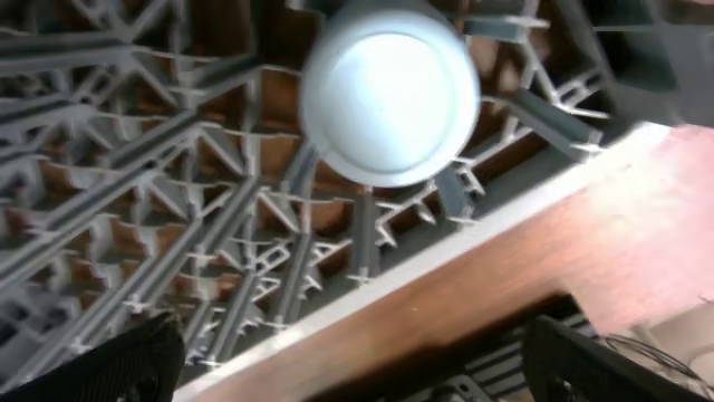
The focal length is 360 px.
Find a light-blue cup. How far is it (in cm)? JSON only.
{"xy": [389, 91], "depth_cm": 11.4}
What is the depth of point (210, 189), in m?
0.244
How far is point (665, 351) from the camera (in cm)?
30.4
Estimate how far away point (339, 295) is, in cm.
26.0
